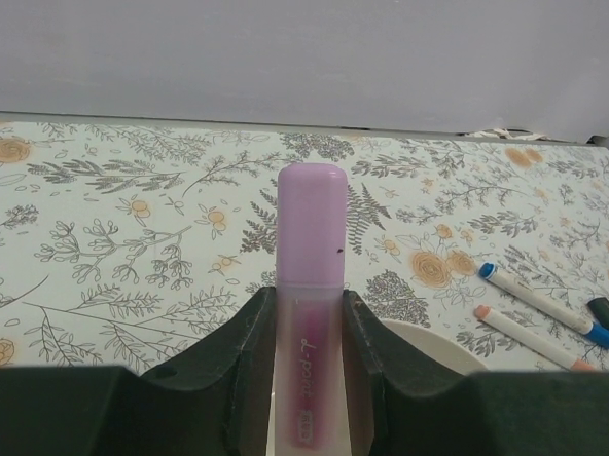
Fingertips to the pink marker at pixel (312, 189): how far? Report lengths in m. -> Approx. 0.040 metres.
